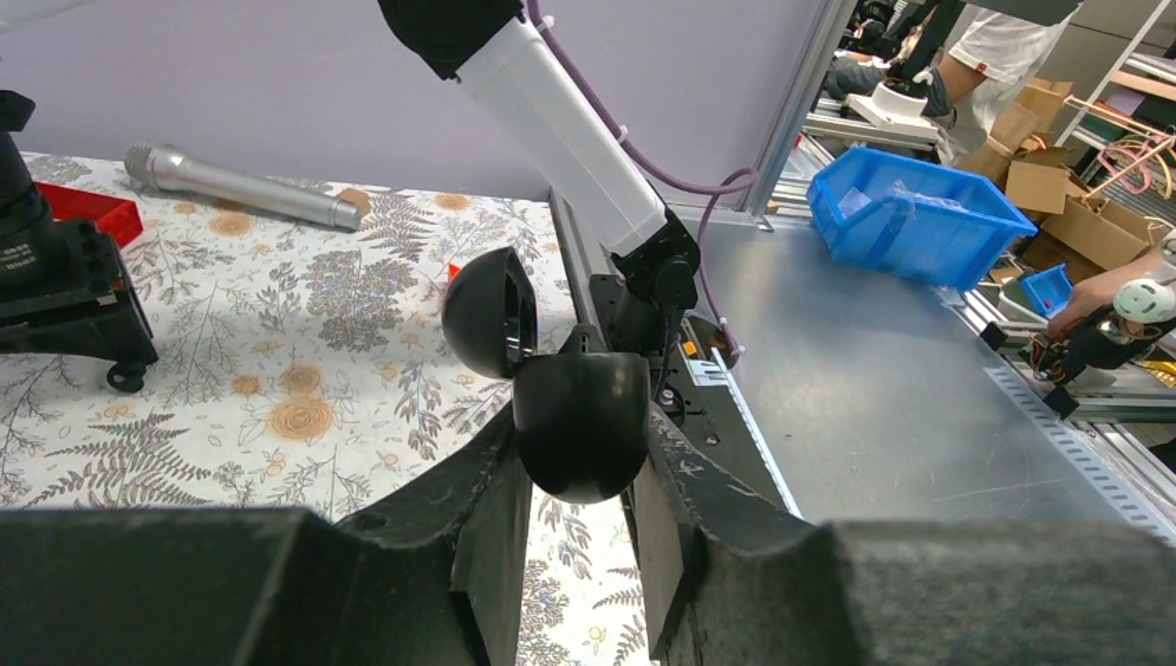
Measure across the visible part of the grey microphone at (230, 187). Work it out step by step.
Actual size ~ 23.4 cm
Endpoints: (127, 155), (357, 228)
Apparent size = sqrt((357 - 127)**2 + (228 - 155)**2) = 241 px
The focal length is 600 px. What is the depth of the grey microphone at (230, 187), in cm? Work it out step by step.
Distance = focal length * actual size / apparent size = 600 * 23.4 / 241 = 58.3 cm
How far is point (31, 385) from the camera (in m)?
0.42
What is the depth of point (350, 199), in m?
0.64
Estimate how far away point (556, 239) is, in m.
0.71
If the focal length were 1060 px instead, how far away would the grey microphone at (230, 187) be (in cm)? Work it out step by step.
Distance = focal length * actual size / apparent size = 1060 * 23.4 / 241 = 102.9 cm
